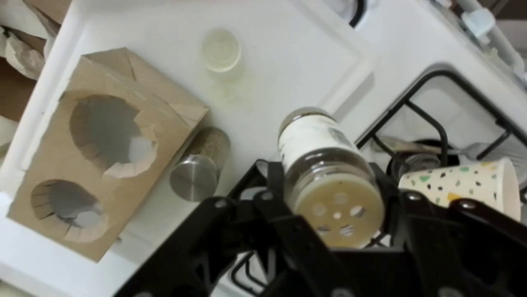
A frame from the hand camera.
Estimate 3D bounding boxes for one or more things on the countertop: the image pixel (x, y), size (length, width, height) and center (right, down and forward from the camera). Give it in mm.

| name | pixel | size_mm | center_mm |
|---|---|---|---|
| cardboard box with holes | [118, 122] | [212, 108, 80] | [-167, 11, 335] |

